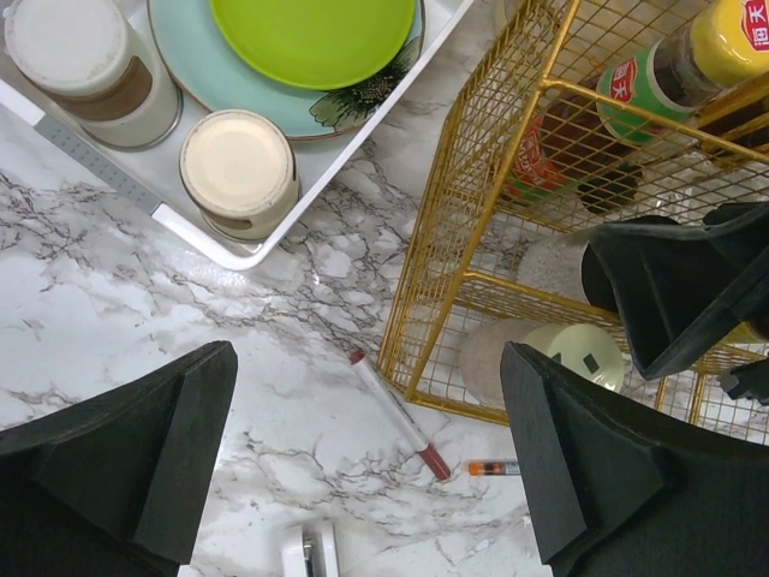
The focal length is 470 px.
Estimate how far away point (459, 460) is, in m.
0.381
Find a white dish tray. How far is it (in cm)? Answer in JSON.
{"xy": [153, 167], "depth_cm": 34.8}
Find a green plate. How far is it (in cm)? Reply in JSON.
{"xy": [316, 45], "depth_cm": 35.7}
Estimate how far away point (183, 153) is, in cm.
27.1
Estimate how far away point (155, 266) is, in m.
0.349
